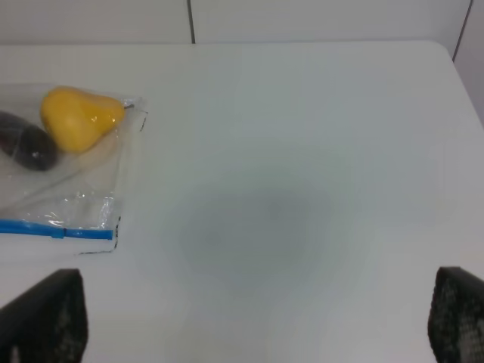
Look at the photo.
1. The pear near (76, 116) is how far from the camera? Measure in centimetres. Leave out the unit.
46.4
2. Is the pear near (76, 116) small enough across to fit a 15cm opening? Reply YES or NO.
YES
